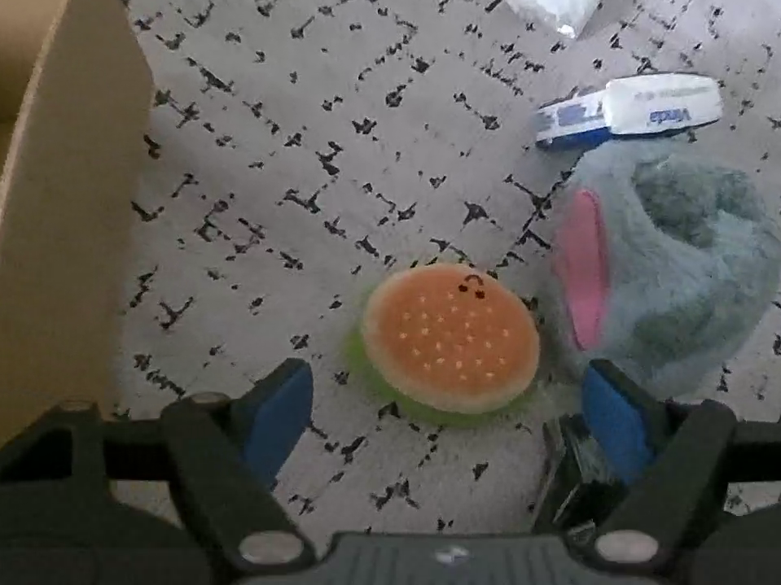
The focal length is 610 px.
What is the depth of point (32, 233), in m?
0.12
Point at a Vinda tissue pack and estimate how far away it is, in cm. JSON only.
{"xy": [631, 110], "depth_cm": 19.7}
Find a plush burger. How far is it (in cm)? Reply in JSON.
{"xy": [449, 346], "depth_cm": 18.4}
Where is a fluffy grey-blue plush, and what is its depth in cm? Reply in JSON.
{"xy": [668, 277], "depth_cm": 16.7}
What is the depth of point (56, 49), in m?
0.13
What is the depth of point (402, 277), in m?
0.20
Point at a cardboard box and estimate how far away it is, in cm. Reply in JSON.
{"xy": [49, 203], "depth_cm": 13.3}
